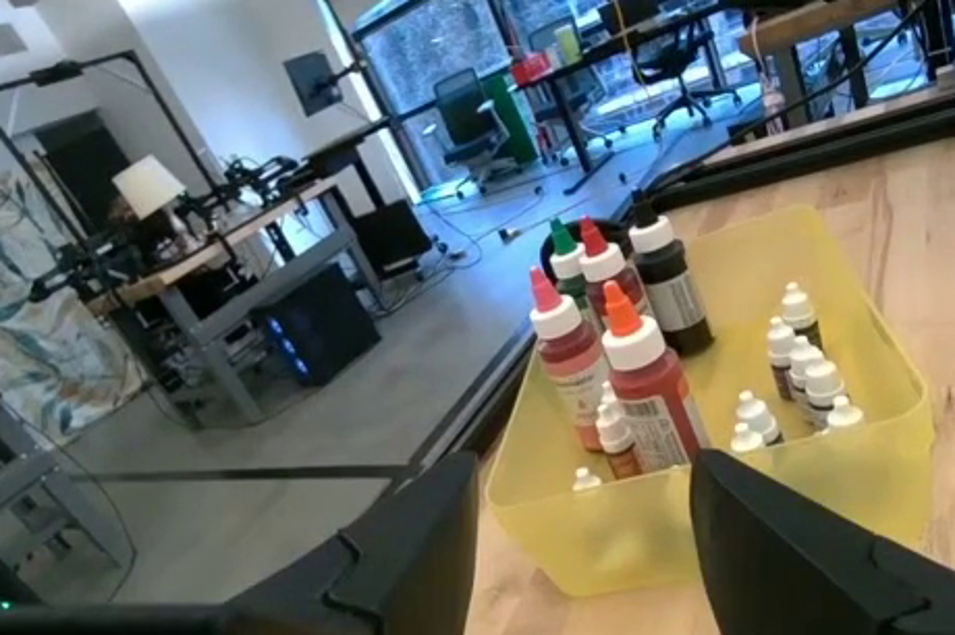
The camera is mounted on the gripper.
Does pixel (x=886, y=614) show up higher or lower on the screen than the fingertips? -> lower
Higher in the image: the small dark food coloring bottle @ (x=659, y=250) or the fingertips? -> the small dark food coloring bottle @ (x=659, y=250)
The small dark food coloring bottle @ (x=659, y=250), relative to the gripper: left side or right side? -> right
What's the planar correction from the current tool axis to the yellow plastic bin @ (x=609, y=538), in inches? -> right by 1.0 inches; down by 4.5 inches
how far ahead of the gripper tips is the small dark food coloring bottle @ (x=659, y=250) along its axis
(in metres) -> 0.339 metres
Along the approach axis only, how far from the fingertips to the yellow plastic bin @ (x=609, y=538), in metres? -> 0.152 metres
